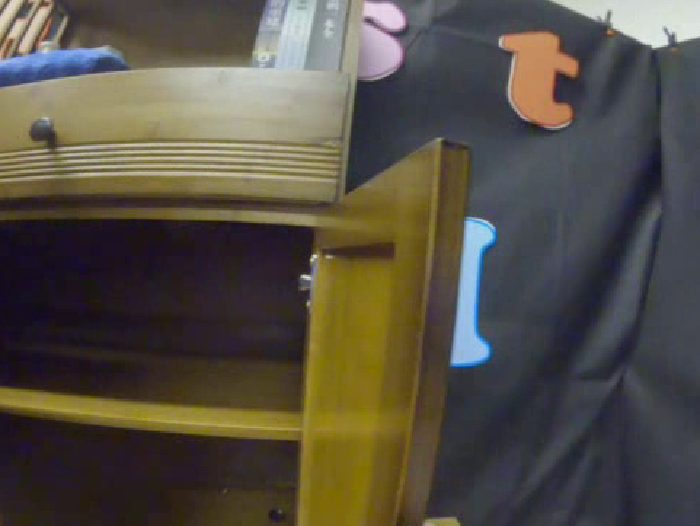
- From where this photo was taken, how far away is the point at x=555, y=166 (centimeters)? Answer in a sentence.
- The point at x=555, y=166 has a depth from the camera of 86.3 centimeters.
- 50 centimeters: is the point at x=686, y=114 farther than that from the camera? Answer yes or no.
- yes
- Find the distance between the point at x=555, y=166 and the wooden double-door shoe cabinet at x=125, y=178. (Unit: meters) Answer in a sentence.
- The distance of the point at x=555, y=166 from the wooden double-door shoe cabinet at x=125, y=178 is about 0.792 meters.
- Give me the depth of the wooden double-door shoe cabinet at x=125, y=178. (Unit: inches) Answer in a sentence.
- Relative to the camera, the wooden double-door shoe cabinet at x=125, y=178 sits at a depth of 14.0 inches.
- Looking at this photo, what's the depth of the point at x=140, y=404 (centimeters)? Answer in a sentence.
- The distance between the lens and the point at x=140, y=404 is 41.4 centimeters.
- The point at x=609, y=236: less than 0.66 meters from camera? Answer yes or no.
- no
